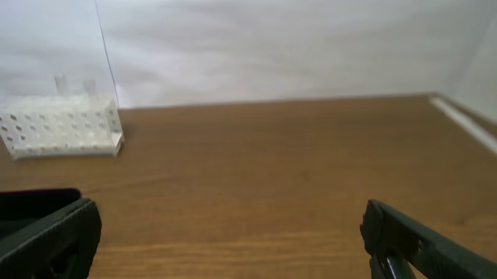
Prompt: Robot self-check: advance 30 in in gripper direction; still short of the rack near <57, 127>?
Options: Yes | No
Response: No

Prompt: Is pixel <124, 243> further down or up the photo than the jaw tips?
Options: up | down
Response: down

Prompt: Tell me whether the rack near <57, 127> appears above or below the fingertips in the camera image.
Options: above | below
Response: above

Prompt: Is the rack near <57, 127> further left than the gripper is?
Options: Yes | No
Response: Yes

